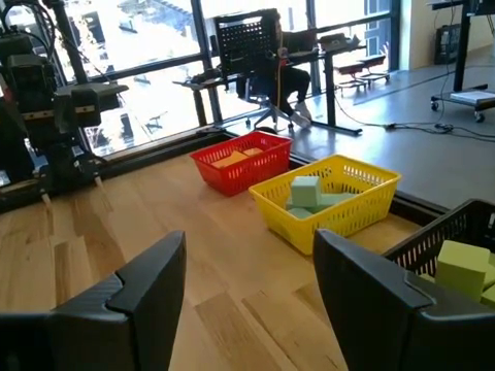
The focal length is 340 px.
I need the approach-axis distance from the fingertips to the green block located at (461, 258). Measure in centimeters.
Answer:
About 12.1 centimeters, forward only.
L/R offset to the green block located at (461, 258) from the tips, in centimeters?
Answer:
Around 17.0 centimeters to the right.
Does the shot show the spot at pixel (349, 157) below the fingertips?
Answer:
No.
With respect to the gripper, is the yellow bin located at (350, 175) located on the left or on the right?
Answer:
I'd say right.
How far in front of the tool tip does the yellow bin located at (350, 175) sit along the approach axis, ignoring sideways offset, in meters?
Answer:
Around 0.346 meters to go.
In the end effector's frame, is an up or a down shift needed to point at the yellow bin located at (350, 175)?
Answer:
Go down.
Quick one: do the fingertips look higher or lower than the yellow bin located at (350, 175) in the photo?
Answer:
In the photo, the fingertips appear lower than the yellow bin located at (350, 175).
